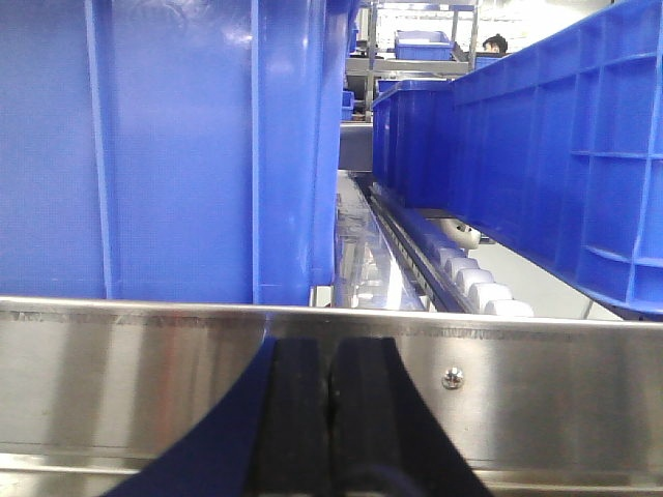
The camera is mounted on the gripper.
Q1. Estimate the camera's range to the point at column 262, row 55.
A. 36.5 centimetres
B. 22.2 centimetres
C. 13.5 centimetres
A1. B

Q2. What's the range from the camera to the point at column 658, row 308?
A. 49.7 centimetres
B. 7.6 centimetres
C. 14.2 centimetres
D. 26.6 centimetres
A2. D

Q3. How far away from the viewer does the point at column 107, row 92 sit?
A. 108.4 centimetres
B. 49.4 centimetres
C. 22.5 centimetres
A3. C

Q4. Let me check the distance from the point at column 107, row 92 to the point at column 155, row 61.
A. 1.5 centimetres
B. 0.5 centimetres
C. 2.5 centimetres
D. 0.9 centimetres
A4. C

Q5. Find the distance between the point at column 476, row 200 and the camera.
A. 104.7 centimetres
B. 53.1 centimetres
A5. B

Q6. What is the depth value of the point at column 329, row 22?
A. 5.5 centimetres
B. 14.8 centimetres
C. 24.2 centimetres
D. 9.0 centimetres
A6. C

